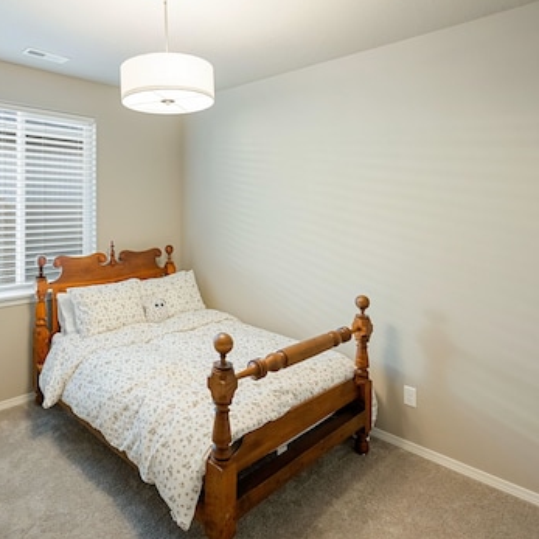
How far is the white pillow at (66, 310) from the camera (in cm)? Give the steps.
Opposite edges: (61, 292), (69, 334)
True span: about 31.3 cm
Span in the image = sqrt((69 - 61)^2 + (334 - 292)^2) = 43 px
Focal length: about 430 px
Depth = focal length * true span / span in the image = 430 * 31.3 / 43 = 313.0 cm
